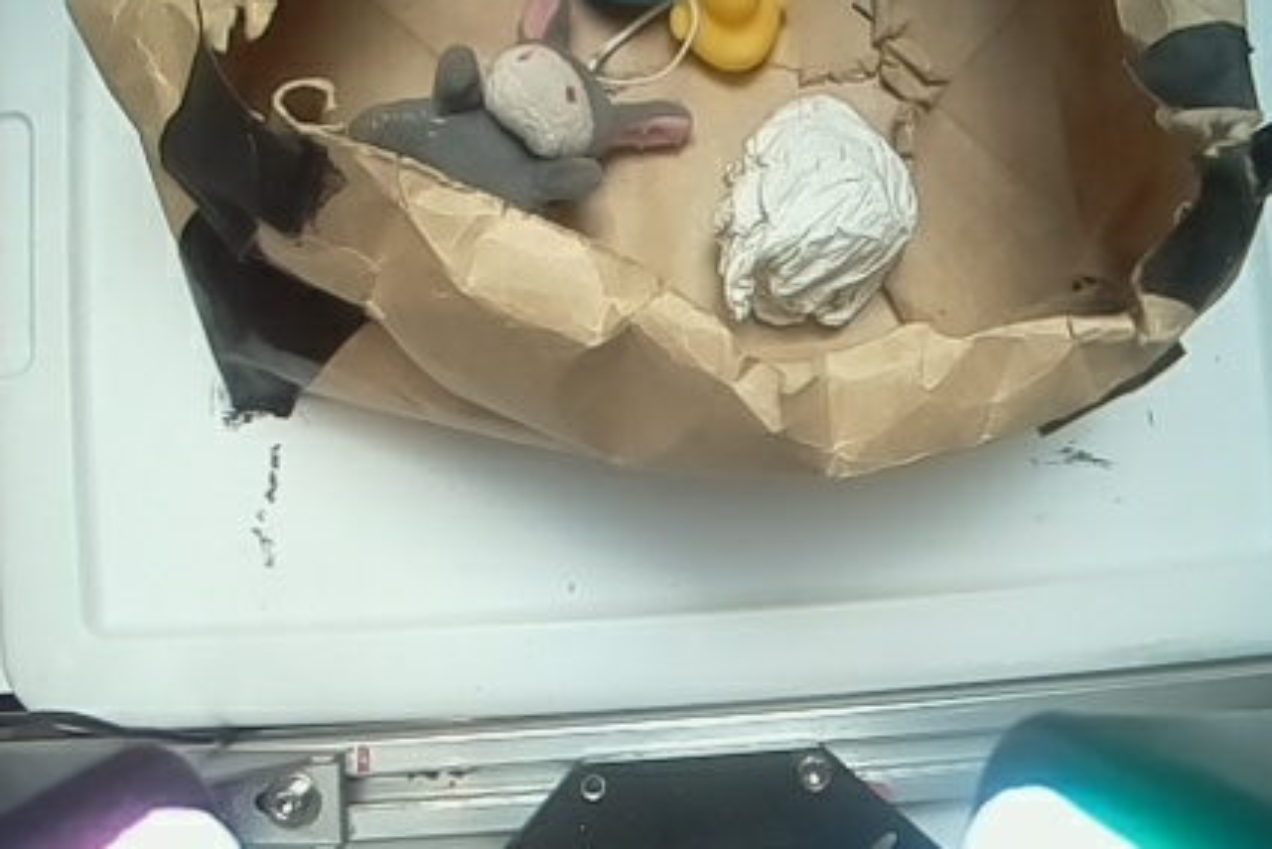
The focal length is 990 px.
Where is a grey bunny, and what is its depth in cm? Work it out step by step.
Pixel: (522, 129)
Edge pixels: (462, 46), (574, 200)
Apparent span = √((574 - 462)² + (200 - 46)²) = 190 px
Actual span ≈ 4.9 cm
Distance from the camera = focal length · actual span / apparent span = 990 · 4.9 / 190 = 25.5 cm
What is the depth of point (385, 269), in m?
0.192
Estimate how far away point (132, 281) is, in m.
0.296
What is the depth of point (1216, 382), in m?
0.283
